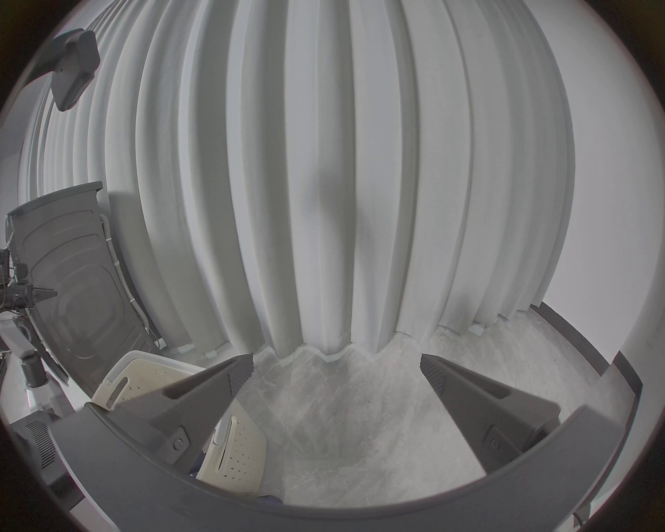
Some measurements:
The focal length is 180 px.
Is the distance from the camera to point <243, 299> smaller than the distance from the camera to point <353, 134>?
No
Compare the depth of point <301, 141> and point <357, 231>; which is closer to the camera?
Point <301, 141>, by the look of it.
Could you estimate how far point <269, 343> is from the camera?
719 mm.
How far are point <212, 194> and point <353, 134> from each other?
Looks like 458 mm.
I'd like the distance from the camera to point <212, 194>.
Estimated at 461 mm.
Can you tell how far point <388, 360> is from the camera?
The depth is 701 mm.
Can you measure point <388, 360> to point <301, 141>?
Around 856 mm, point to point.
